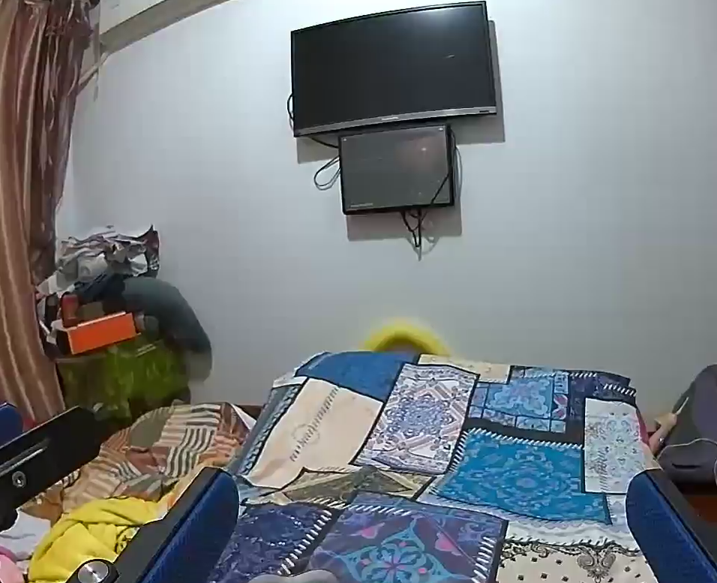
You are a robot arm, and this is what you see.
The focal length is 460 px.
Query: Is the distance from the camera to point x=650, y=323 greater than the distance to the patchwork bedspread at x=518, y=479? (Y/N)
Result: Y
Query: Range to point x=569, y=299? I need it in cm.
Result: Maybe 151.2cm.
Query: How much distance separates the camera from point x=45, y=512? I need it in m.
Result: Its depth is about 0.771m.
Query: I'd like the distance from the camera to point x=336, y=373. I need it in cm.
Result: 98.5cm from the camera.
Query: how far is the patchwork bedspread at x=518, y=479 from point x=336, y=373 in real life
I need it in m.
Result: Just about 0.456m.
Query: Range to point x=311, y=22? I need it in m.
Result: About 1.632m from the camera.
